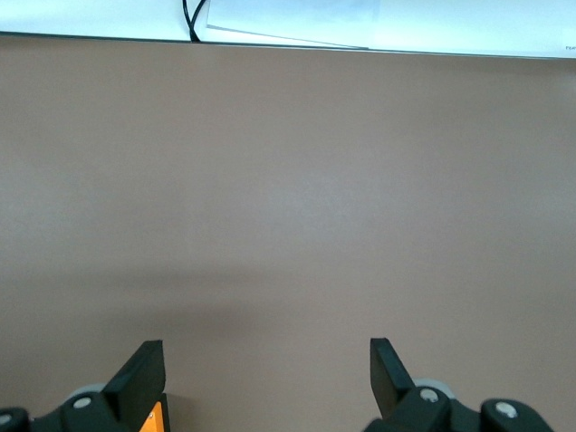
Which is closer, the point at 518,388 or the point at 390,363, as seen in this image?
the point at 390,363

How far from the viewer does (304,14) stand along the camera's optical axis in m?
0.603

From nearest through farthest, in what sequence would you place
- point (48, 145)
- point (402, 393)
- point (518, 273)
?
1. point (402, 393)
2. point (48, 145)
3. point (518, 273)

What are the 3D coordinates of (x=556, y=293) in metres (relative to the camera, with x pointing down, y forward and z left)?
(0.143, 0.633, -0.493)

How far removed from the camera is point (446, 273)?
62.4 centimetres

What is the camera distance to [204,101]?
60.8 centimetres

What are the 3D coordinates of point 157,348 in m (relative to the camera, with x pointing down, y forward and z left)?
(0.055, 0.144, 0.054)

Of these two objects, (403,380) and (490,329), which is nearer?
(403,380)

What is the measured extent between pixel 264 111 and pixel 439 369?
554mm

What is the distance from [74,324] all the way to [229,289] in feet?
0.871

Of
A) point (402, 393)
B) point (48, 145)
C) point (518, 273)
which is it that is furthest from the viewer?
point (518, 273)

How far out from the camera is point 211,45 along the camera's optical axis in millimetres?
612

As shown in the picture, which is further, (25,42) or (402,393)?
(25,42)

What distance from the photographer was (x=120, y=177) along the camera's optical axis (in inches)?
23.51

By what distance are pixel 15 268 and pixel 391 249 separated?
640mm

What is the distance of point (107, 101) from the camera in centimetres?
59.9

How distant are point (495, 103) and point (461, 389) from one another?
524 mm

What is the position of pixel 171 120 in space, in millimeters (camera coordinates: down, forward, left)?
(-166, 604, 201)

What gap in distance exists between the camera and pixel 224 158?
60.8 cm

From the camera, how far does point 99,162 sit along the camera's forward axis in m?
0.596

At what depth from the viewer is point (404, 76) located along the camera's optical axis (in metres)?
0.629

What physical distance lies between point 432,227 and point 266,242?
0.297 m

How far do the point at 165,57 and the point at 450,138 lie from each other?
52.6cm
